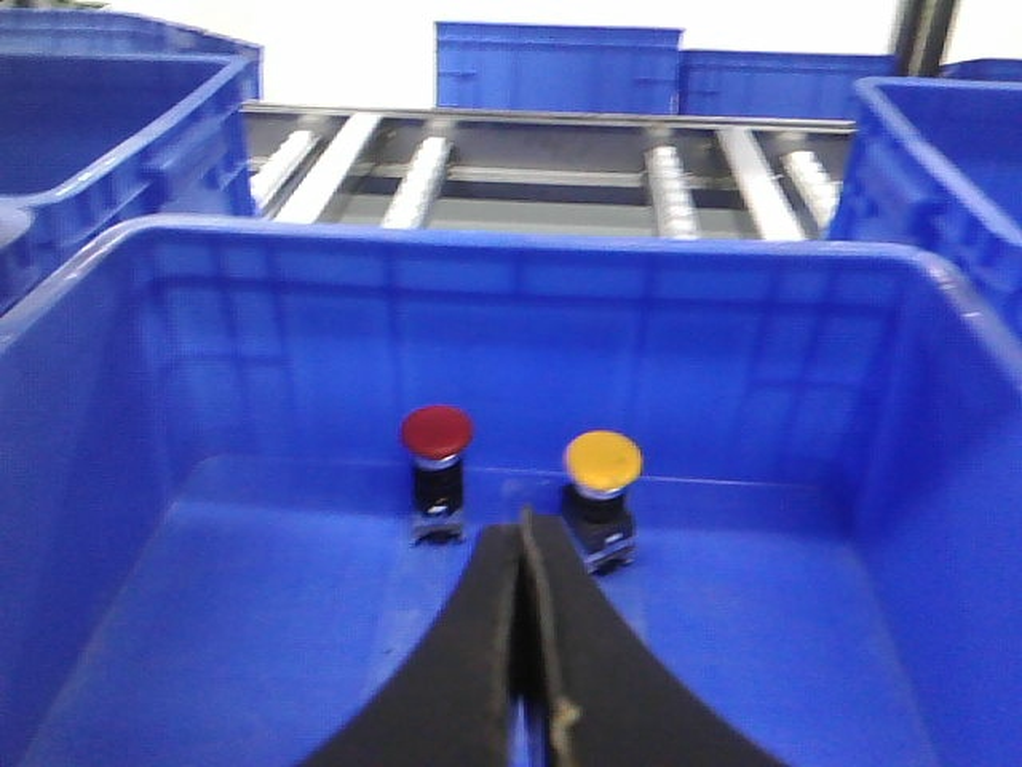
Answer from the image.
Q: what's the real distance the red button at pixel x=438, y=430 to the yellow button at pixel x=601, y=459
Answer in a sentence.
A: The estimated distance from the yellow button at pixel x=601, y=459 to the red button at pixel x=438, y=430 is 8.5 centimeters.
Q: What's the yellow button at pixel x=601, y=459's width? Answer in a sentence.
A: For the yellow button at pixel x=601, y=459, the width is 3.7 centimeters.
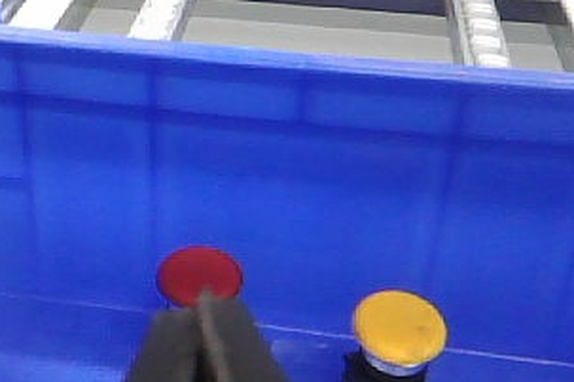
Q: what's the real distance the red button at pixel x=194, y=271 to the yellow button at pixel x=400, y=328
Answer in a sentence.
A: The estimated distance from the yellow button at pixel x=400, y=328 to the red button at pixel x=194, y=271 is 9.1 centimeters.
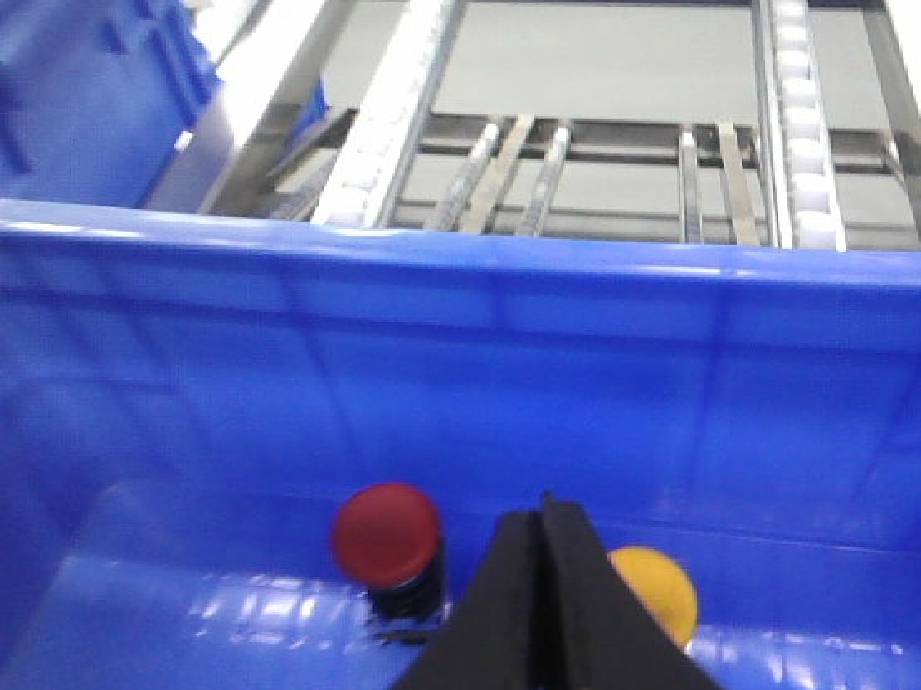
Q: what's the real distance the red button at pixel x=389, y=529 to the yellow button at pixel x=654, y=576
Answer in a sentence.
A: The estimated distance from the yellow button at pixel x=654, y=576 to the red button at pixel x=389, y=529 is 9.0 centimeters.
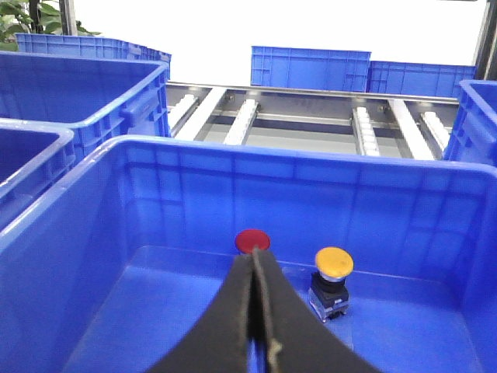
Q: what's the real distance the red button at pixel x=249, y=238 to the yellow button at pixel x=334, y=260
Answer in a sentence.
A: The estimated distance from the yellow button at pixel x=334, y=260 to the red button at pixel x=249, y=238 is 9.1 centimeters.
